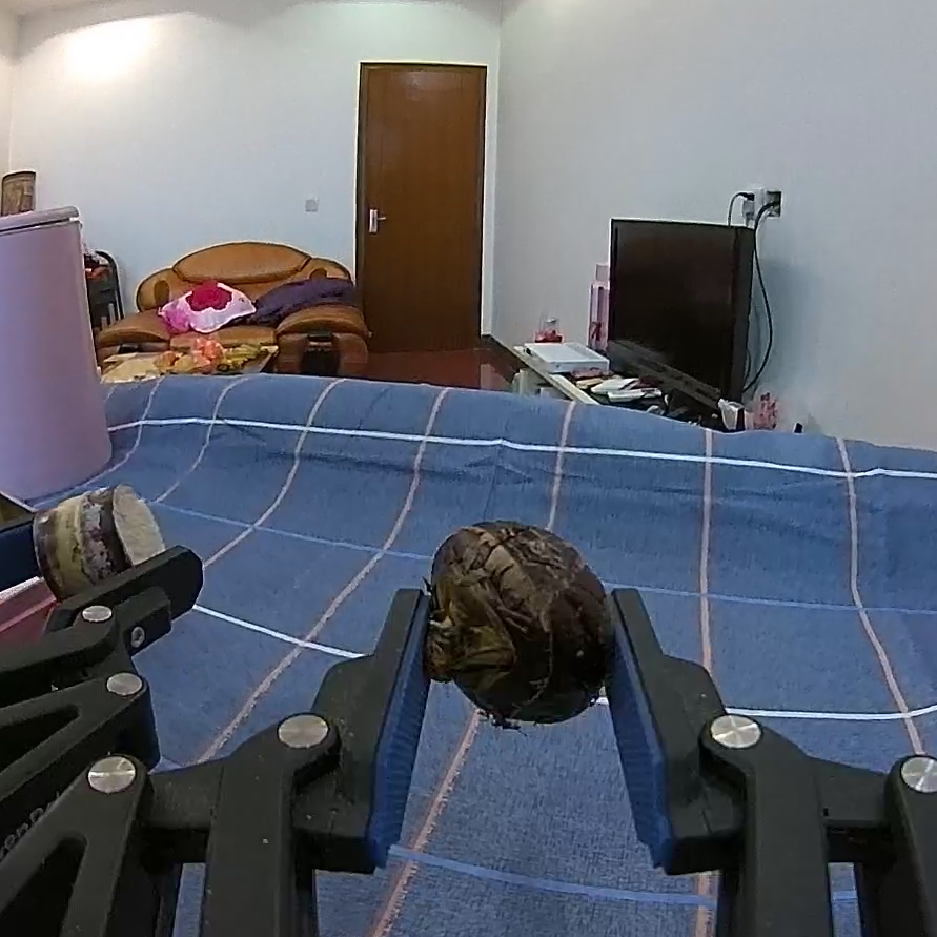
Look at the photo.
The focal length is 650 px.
Query: If the dark brown wrinkled round fruit at (517,625) and the tall pink jug at (27,430) were packed into a tray keeping their left-to-right order from the photo, which end would the dark brown wrinkled round fruit at (517,625) go in, right or left?
Result: Right
Query: If you subtract the horizontal image position of the tall pink jug at (27,430) from that of the dark brown wrinkled round fruit at (517,625), measured from the left edge, is the result positive?
Result: Yes
Query: Suppose we store range-from-camera for the dark brown wrinkled round fruit at (517,625) and the tall pink jug at (27,430). Which gets the minimum of the two ranges, the dark brown wrinkled round fruit at (517,625) or the tall pink jug at (27,430)?
Result: The dark brown wrinkled round fruit
